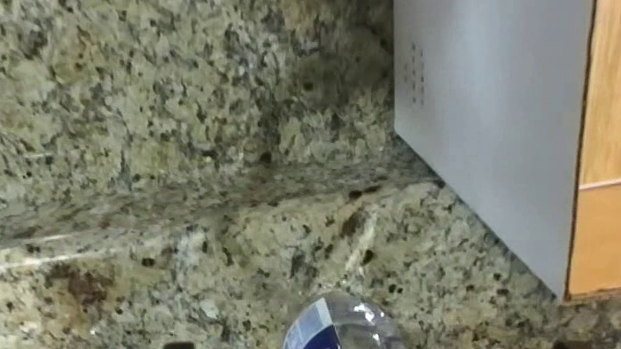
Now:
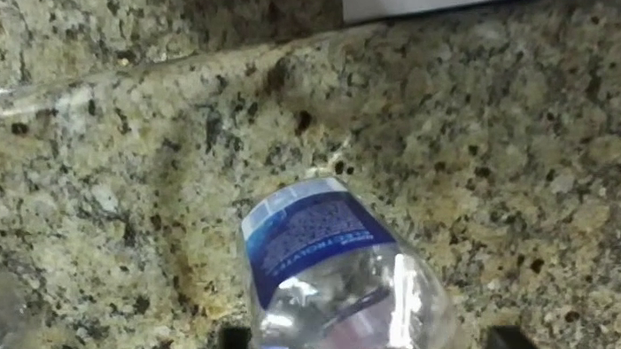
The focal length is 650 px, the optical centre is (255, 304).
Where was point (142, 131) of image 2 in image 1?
[241, 264]
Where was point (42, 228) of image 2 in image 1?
[159, 329]
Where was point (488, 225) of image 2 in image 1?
[503, 328]
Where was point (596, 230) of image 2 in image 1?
[586, 331]
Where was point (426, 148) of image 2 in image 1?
[460, 275]
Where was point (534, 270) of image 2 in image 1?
out of view
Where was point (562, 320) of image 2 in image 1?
out of view
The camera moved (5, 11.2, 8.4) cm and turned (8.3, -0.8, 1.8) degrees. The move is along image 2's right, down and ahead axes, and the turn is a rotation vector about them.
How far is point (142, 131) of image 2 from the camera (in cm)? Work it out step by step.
Same point in image 1: (241, 264)
Lens distortion: small
Corrected for the turn = (241, 264) rotated by (-8.3, 0.8, -1.8) degrees = (250, 359)
Shift in y = 359 - 131 = 228 px
Pixels from centre = 359 - 304 = 55 px
Depth = (focal length · move down - pixels from centre · move ahead) / shift = (650 · 11.2 - 55 · 8.4) / 228 = (7280 - 462) / 228 = 6818 / 228 = 29.9 cm
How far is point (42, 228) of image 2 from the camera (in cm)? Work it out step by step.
Same point in image 1: (159, 329)
Lens distortion: small
Corrected for the turn = (159, 329) rotated by (-8.3, 0.8, -1.8) degrees = (169, 427)
Shift in y = 427 - 228 = 199 px
Pixels from centre = 427 - 304 = 123 px
Depth = (focal length · move down - pixels from centre · move ahead) / shift = (650 · 11.2 - 123 · 8.4) / 199 = (7280 - 1033.2) / 199 = 6246.8 / 199 = 31.4 cm
